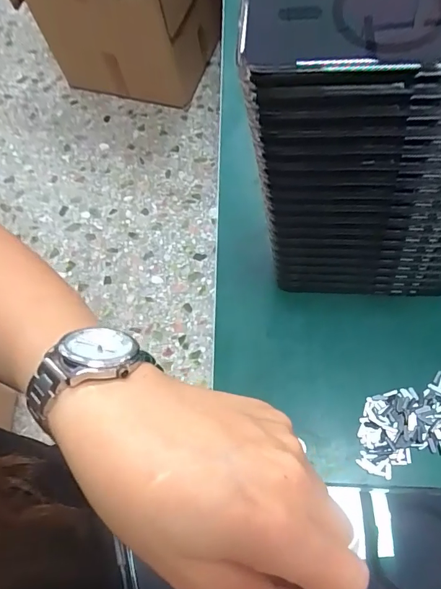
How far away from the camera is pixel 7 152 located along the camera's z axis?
1718 millimetres

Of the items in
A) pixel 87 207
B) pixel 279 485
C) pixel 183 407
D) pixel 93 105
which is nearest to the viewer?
pixel 279 485

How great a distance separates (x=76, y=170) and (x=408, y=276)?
4.770 ft

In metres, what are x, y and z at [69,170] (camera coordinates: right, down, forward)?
(-0.463, -0.355, 1.616)

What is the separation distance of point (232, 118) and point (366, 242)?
25.0 centimetres

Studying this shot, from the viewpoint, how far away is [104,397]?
16.5cm

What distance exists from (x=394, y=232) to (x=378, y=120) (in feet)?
0.279

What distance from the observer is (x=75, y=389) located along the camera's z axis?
0.557 ft

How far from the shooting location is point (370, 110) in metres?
0.225

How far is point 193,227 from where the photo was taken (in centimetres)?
140.9

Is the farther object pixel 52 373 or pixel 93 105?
pixel 93 105

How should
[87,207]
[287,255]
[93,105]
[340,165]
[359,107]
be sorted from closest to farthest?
[359,107]
[340,165]
[287,255]
[87,207]
[93,105]

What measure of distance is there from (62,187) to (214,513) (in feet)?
5.205

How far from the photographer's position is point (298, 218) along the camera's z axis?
29.5 centimetres

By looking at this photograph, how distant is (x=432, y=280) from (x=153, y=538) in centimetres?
28.9

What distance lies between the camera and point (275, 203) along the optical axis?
0.947 ft

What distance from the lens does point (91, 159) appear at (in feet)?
5.279

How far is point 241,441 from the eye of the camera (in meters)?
0.147

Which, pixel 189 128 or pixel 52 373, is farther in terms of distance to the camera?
pixel 189 128

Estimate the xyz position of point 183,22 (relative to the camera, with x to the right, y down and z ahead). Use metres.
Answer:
(-0.070, -0.692, 1.403)

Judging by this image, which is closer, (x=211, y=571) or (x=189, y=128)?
(x=211, y=571)

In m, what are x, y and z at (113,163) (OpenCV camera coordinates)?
(-0.318, -0.378, 1.590)

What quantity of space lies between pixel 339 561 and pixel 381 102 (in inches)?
8.21
